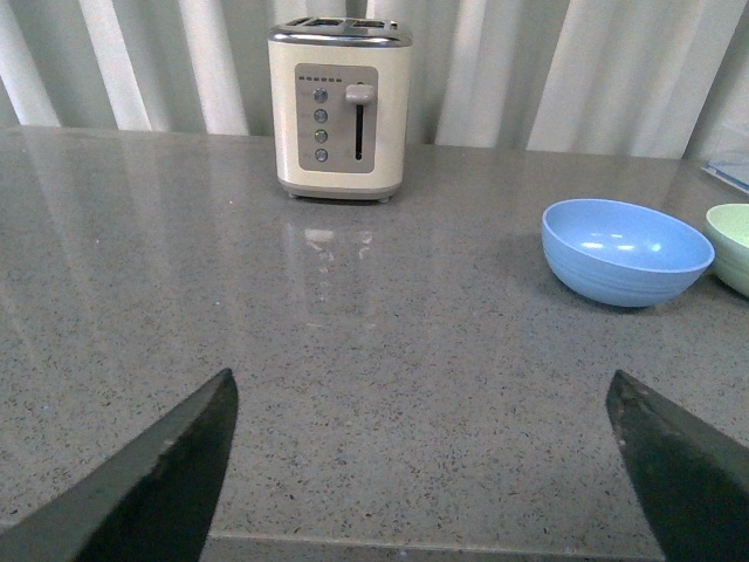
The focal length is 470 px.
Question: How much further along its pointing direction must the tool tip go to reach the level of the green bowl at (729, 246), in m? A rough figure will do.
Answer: 0.28 m

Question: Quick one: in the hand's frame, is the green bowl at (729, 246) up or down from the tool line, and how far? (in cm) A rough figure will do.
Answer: 9 cm down

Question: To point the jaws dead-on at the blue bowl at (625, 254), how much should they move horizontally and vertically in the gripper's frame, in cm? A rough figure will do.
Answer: 23 cm right; 12 cm down

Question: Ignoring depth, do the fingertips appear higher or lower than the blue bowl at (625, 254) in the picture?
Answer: lower

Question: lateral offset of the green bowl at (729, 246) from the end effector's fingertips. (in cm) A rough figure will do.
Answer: 29 cm right

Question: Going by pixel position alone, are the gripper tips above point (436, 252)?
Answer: no

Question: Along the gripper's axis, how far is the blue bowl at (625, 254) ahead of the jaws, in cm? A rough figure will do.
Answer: 31 cm

